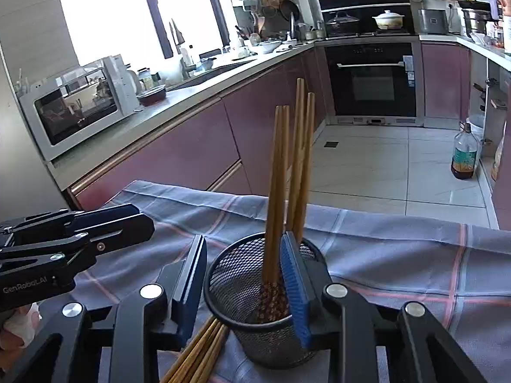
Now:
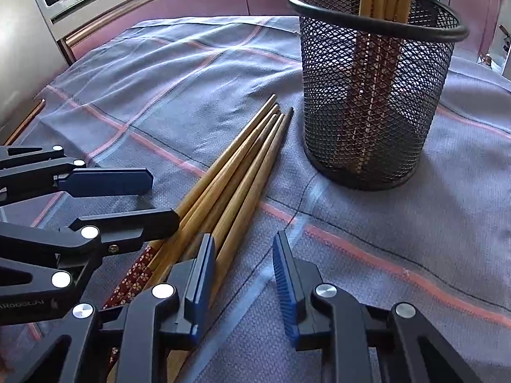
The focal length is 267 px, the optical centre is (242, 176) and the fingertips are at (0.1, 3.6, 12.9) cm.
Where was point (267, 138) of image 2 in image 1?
[217, 335]
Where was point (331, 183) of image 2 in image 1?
[253, 365]
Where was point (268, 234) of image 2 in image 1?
out of view
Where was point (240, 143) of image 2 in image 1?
[201, 336]
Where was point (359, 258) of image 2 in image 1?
out of view
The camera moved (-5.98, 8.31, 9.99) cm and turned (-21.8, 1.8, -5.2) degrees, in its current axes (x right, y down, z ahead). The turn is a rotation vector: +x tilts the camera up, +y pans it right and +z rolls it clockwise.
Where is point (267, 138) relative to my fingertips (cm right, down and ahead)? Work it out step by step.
Same point in image 1: (217, 335)
Lens distortion: too large to triangulate
Estimated depth ≈ 17.5 cm
Right of the camera = (x − centre x) × depth / focal length = (267 − 242) × 17.5 / 267 = 1.6 cm
Down from the camera = (y − centre y) × depth / focal length = (138 − 176) × 17.5 / 267 = -2.5 cm
Offset = (right, down, depth) − fingertips = (1.6, -2.5, 17.5) − (0.1, 3.6, 12.9) = (1.5, -6.1, 4.6) cm
Is that point where the fingertips would close? no
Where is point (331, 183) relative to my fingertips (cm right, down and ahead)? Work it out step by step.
Same point in image 1: (253, 365)
Lens distortion: large, but it mostly cancels out here
Without the rotation = (253, 365) rotated by (21.8, -1.8, 5.2) degrees = (233, 240)
Parallax in x = 233 − 331 = -98 px
Pixels from centre = 233 − 242 = -9 px
Depth = (focal length × move right − pixels from centre × move ahead) / parallax = (267 × (-5.98) − (-9) × 9.99) / (-98) = (-1596.66 − (-89.91)) / (-98) = -1506.75 / (-98) = 15.4 cm
Right of the camera ≈ 5.4 cm
Down from the camera ≈ 0.4 cm
Offset = (right, down, depth) − fingertips = (5.4, 0.4, 15.4) − (0.1, 3.6, 12.9) = (5.3, -3.2, 2.5) cm
Is that point where the fingertips would close? no
